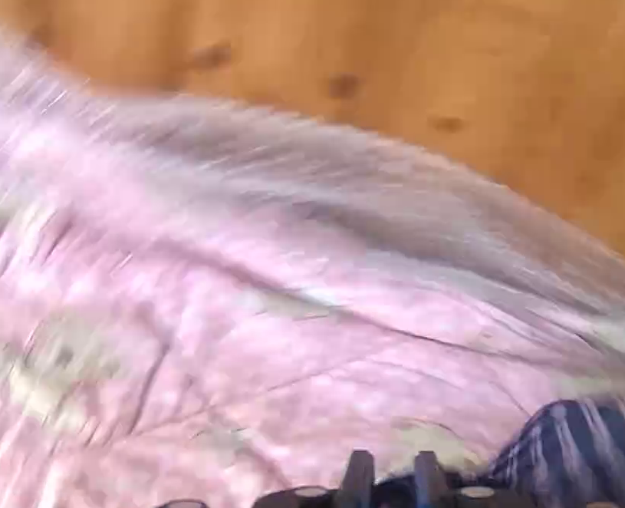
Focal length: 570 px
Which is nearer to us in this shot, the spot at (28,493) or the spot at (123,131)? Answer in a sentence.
The spot at (28,493) sits closer.

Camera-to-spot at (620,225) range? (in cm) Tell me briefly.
29.3cm from the camera.

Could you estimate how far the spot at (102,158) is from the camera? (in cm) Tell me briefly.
26.3cm or so.

